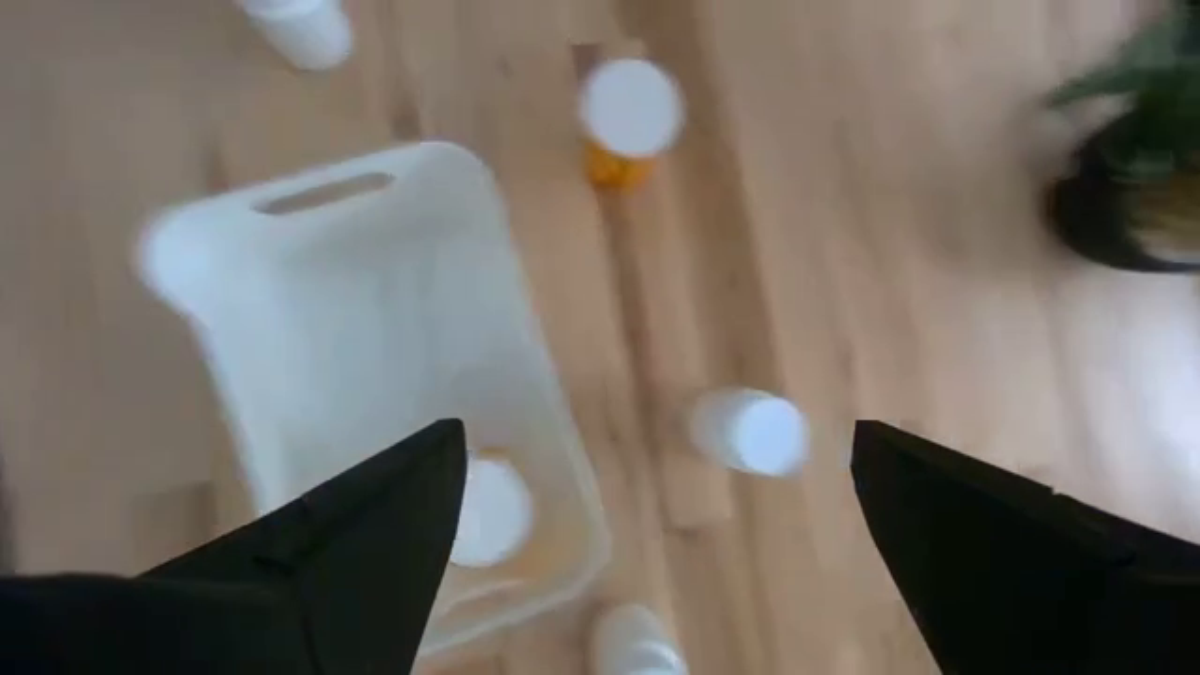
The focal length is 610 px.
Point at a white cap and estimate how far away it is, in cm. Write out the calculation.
Position in the image: (630, 104)
Endpoints: (580, 107), (681, 107)
Apparent size = 681 - 580 = 101 px
True size ≈ 4.7 cm
Depth = focal length · true size / apparent size = 610 · 4.7 / 101 = 28.4 cm
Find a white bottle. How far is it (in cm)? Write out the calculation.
Position in the image: (747, 424)
Endpoints: (742, 469), (757, 391)
Apparent size = √((757 - 742)² + (469 - 391)²) = 79 px
True size ≈ 3.5 cm
Depth = focal length · true size / apparent size = 610 · 3.5 / 79 = 27.0 cm
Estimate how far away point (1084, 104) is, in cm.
38.2
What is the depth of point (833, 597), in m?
0.342
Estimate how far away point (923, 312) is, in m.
0.361
